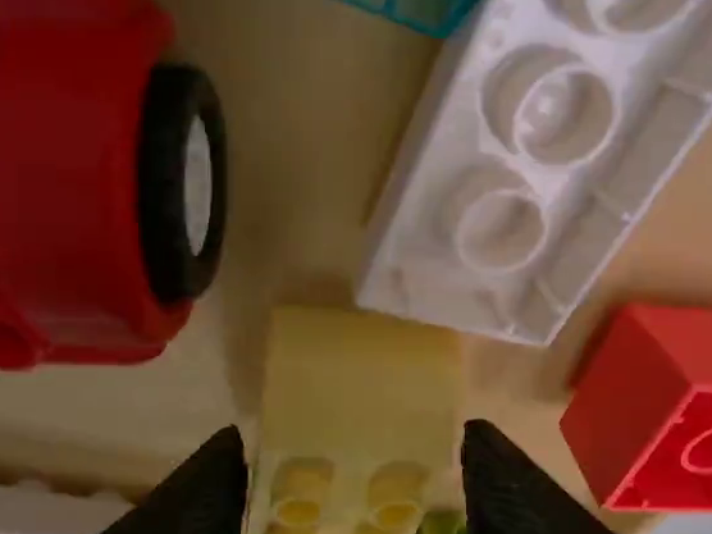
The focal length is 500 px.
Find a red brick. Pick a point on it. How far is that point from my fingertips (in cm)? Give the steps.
Where the fingertips would meet: at (356, 450), depth: about 9.5 cm
Red brick: at (625, 393), depth: about 8.5 cm
Ahead = object depth - fingertip depth = 8.5 - 9.5 = -1.0 cm
Right of the fingertips: about 4.6 cm
Down from the fingertips: about -1.3 cm
Distance = sqrt(ahead^2 + right^2 + down^2) = sqrt((-1.0)^2 + 4.6^2 + (-1.3)^2) = 4.9 cm
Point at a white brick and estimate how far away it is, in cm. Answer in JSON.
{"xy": [433, 265], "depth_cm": 7.4}
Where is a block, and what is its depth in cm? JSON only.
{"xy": [363, 393], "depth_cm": 7.8}
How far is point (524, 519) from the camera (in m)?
0.06
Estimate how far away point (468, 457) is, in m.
0.09
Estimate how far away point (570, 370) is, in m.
0.10
